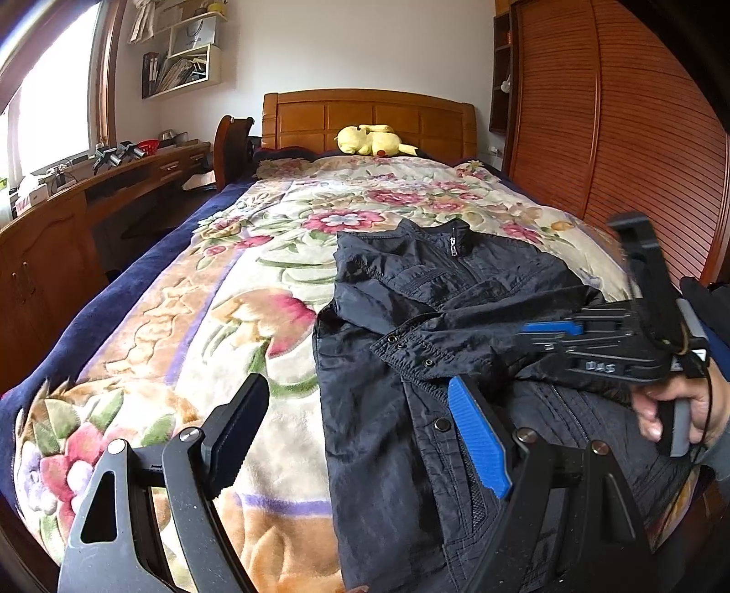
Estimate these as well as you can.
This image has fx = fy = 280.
Quick one: the surface at (521, 320) or the surface at (415, 272), which is farther out from the camera?
The surface at (415, 272).
is the camera less than 66 cm away from the surface at (342, 175)
True or false?
False.
How much farther off is the surface at (422, 210) than the surface at (137, 434)?
63.9 cm.
